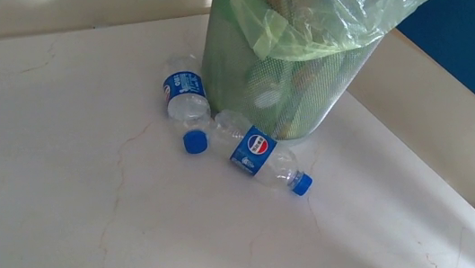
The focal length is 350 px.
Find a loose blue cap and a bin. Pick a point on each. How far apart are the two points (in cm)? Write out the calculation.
Loose blue cap: at (195, 142), depth ≈ 46.3 cm
Bin: at (292, 84), depth ≈ 44.9 cm
Offset in the image plane ≈ 14.6 cm
Depth offset = 46.3 - 44.9 = 1.4 cm
Total distance = √(offset in the image plane² + depth offset²) = √(14.6² + 1.4²) = 14.7 cm
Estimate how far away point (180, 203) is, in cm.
43.4
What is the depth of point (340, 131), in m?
0.638
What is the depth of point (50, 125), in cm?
43.2
